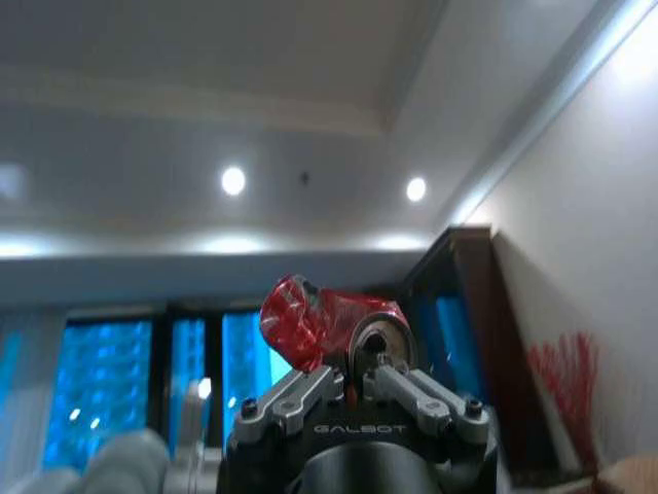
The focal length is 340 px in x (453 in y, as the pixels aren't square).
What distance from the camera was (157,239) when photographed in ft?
7.268

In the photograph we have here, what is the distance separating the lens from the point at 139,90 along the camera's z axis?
5.343 feet

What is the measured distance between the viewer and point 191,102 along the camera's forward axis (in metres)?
1.697

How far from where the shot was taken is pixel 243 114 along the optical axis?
177.9 centimetres
